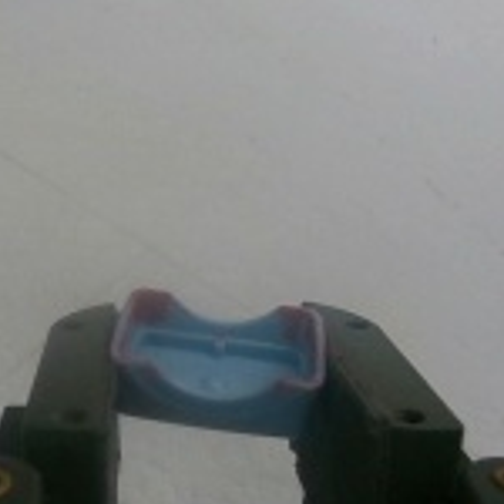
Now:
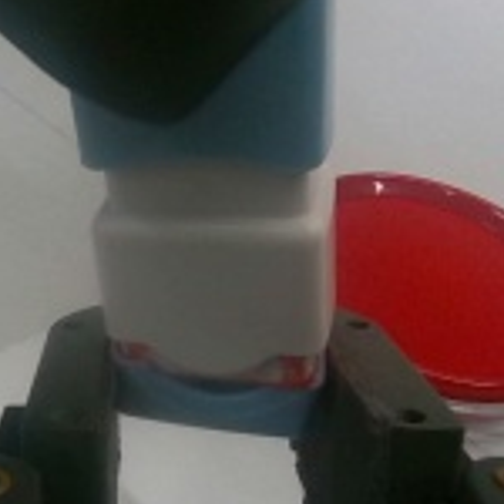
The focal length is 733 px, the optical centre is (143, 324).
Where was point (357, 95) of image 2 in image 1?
out of view
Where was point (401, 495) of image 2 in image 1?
on the gripper
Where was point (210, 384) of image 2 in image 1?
moved
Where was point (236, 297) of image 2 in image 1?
out of view
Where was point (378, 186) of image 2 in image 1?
out of view
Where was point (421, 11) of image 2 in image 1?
out of view
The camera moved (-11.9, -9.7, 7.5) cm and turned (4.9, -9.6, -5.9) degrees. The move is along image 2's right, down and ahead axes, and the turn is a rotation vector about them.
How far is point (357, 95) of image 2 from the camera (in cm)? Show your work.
In image 1: out of view, so can't triangulate
Depth ~ 26.0 cm
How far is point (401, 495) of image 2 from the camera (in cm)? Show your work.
In image 1: it moves with the camera, so can't triangulate
Depth ~ 7.2 cm
